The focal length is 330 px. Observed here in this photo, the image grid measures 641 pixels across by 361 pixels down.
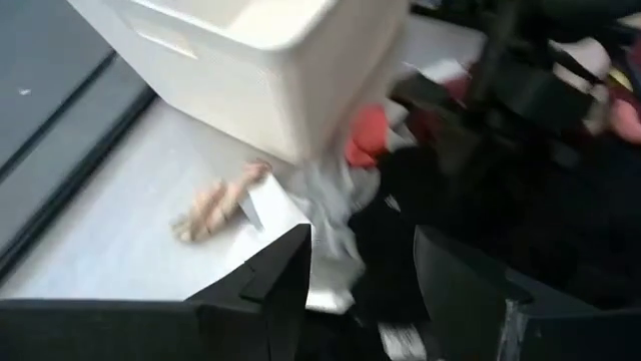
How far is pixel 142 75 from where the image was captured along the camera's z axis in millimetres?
418

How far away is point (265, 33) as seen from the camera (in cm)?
52.2

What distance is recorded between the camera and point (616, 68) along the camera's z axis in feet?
1.19

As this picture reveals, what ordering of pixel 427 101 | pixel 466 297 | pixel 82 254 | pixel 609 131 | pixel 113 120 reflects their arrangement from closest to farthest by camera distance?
pixel 466 297 → pixel 427 101 → pixel 609 131 → pixel 82 254 → pixel 113 120

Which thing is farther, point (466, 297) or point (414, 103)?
point (414, 103)

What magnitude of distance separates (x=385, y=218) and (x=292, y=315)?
0.26 metres

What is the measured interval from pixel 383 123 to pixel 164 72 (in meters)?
0.26

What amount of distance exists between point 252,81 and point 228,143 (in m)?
0.19

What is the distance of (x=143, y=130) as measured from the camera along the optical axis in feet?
1.56

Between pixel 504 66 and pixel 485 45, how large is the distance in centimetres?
3.5

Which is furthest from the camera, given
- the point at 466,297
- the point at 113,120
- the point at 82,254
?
the point at 113,120

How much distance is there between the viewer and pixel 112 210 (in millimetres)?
422

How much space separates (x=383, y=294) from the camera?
0.31 metres

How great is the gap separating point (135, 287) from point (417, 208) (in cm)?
33.3

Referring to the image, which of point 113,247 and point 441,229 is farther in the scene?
point 113,247

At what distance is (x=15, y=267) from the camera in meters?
0.40

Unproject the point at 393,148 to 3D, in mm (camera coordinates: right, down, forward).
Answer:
(77, -38, 361)

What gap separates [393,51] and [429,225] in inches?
12.43

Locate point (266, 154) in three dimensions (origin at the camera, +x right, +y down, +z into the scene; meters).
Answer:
(-0.077, -0.039, 0.445)

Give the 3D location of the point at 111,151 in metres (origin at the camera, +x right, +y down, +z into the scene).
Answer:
(-0.305, -0.045, 0.462)

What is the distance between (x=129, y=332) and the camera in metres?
0.04

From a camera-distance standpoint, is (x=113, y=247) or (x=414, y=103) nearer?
(x=414, y=103)

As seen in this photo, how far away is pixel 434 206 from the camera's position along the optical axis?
322mm
